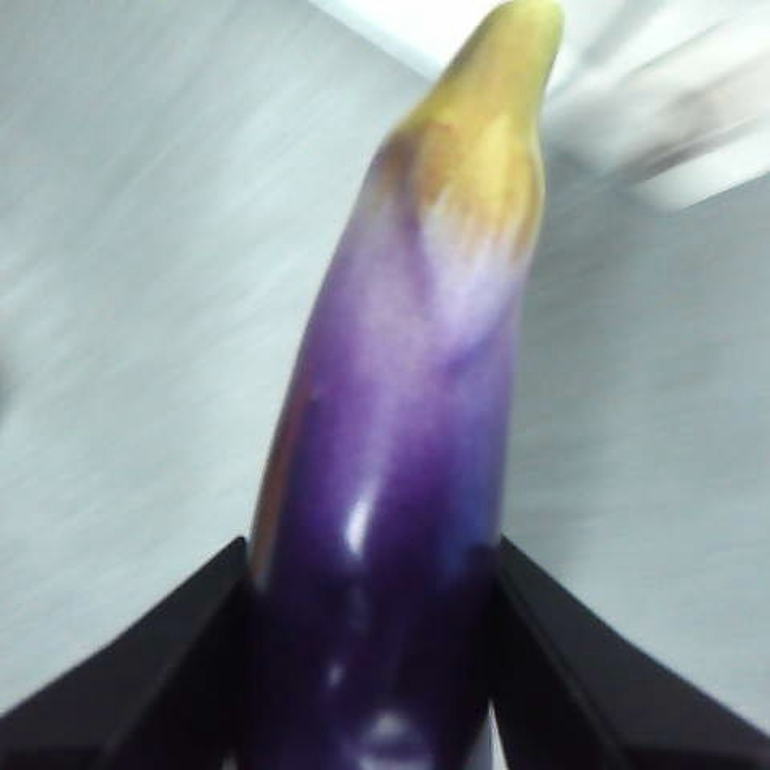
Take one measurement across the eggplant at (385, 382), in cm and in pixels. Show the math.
Real size ≈ 2.9 cm
Endpoints: (295, 372), (508, 397)
Apparent size = √((508 − 295)² + (397 − 372)²) = 214 px
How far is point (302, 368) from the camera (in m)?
0.096
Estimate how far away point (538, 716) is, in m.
0.083
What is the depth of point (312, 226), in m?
0.270
